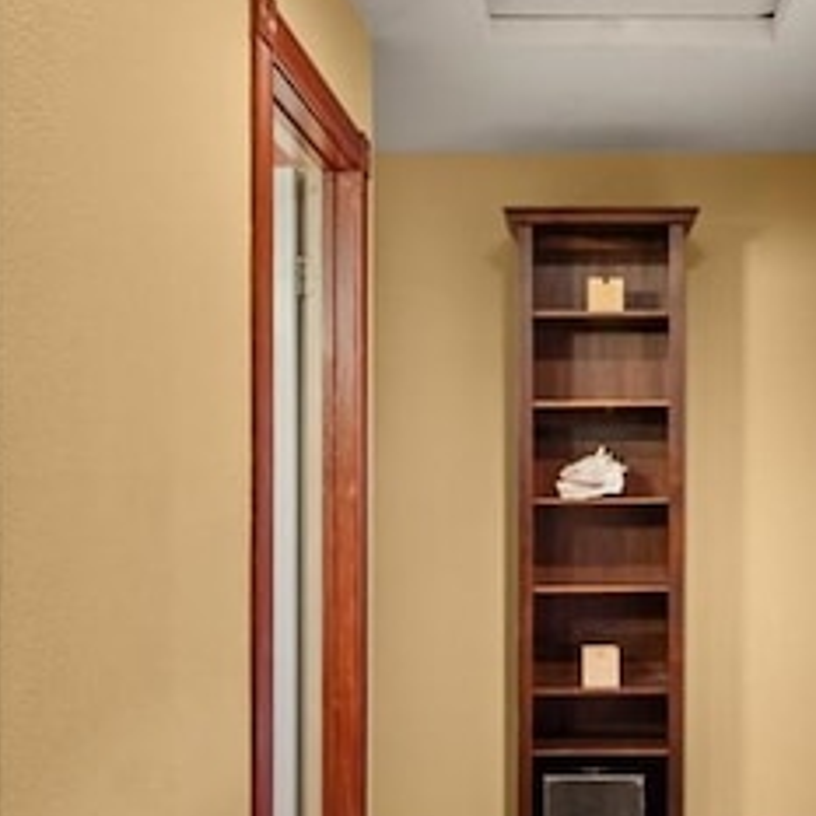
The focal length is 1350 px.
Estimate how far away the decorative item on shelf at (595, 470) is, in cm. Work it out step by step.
Endpoints: (558, 474), (627, 474)
Physical size ≈ 25.7 cm
Size in pixels = 627 − 558 = 69 px
Depth = focal length × physical size ÷ size in pixels = 1350 × 25.7 ÷ 69 = 502.8 cm
